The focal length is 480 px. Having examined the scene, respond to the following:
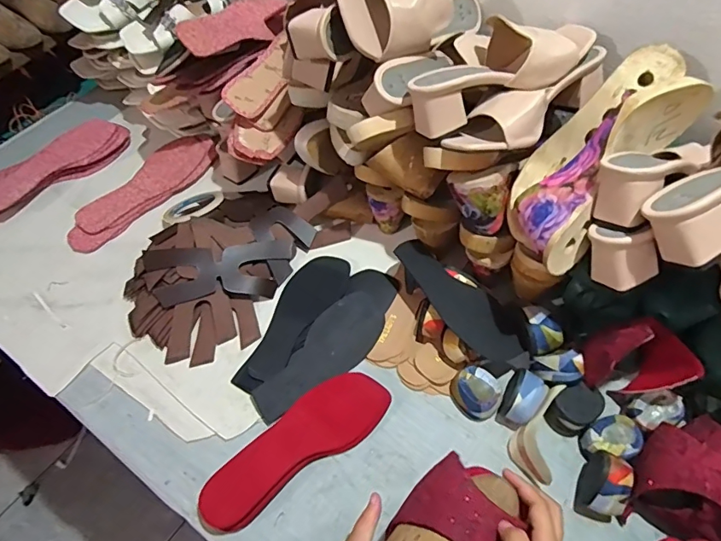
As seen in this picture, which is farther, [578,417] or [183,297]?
[183,297]

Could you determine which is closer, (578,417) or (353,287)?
(578,417)

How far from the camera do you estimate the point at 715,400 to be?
0.584m

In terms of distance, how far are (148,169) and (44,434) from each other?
0.978m

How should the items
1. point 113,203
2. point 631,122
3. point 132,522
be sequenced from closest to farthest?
point 631,122 < point 113,203 < point 132,522

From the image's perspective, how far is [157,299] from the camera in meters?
0.666

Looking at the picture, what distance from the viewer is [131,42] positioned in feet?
2.592

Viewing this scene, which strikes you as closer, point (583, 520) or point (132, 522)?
point (583, 520)

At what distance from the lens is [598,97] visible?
21.51 inches

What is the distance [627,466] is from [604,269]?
0.210 meters

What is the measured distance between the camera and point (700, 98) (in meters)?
0.499

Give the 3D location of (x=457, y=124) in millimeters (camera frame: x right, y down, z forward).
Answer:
(109, -165, 542)

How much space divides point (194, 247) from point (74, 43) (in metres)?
0.544

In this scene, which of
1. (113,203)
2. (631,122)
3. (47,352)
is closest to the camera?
(631,122)

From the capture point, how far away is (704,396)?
0.594 meters

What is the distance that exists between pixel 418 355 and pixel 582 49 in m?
0.412

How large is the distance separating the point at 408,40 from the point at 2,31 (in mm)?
987

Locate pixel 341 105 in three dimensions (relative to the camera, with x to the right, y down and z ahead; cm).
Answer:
(-2.5, -21.9, 63.2)

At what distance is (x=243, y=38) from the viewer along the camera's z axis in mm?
733

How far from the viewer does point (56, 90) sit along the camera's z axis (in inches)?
46.24

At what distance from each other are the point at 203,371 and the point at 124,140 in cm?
49.7

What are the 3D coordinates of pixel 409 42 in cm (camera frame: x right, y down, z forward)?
(5.7, -26.4, 55.4)

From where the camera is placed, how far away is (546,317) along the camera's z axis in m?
0.585
